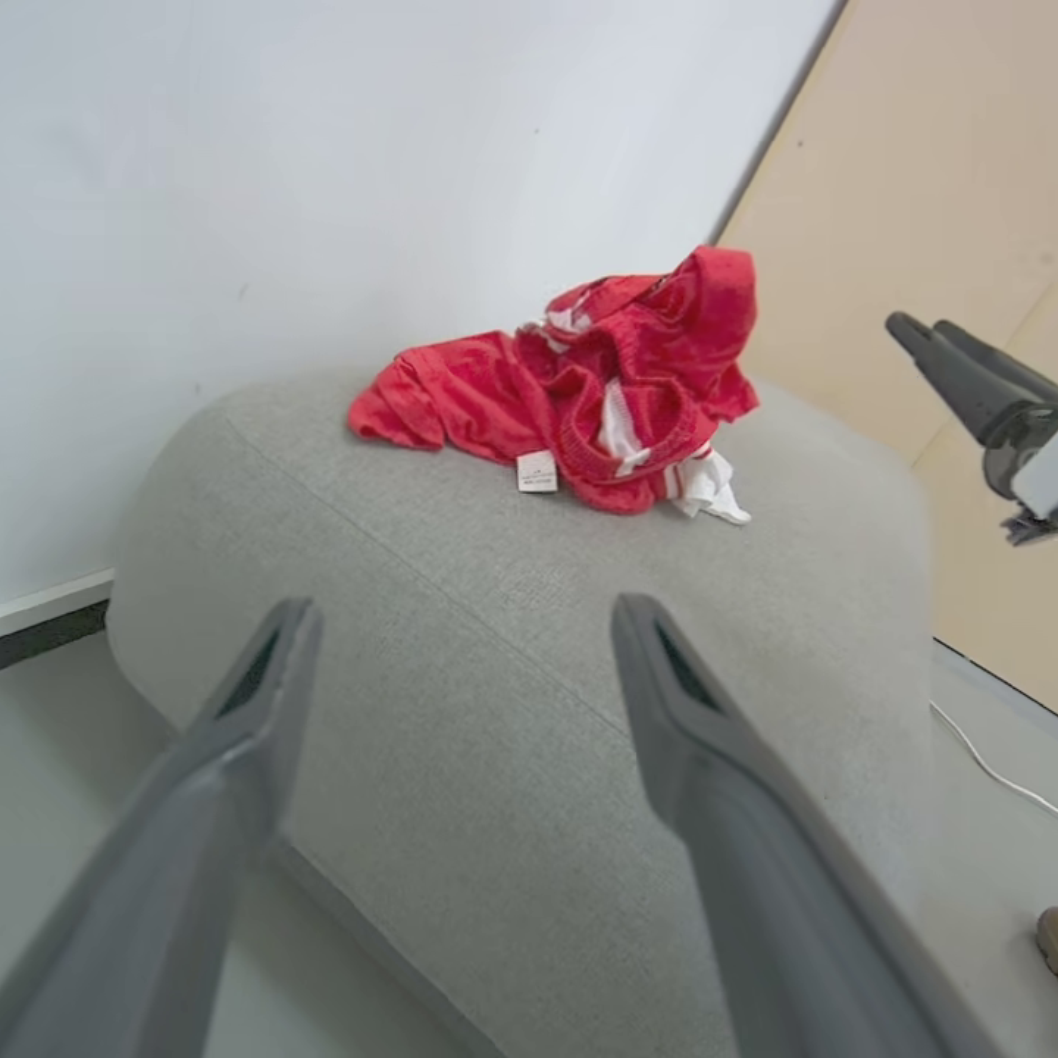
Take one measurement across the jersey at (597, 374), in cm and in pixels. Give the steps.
Physical size ≈ 25.5 cm
Opposite edges: (395, 358), (754, 388)
Size in the image = sqrt((754 - 395)^2 + (388 - 358)^2) = 360 px
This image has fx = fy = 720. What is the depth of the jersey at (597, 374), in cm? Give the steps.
Depth = focal length * physical size / size in the image = 720 * 25.5 / 360 = 51.0 cm
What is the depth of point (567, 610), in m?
0.415
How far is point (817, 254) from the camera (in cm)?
140.2
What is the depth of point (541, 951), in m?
0.395
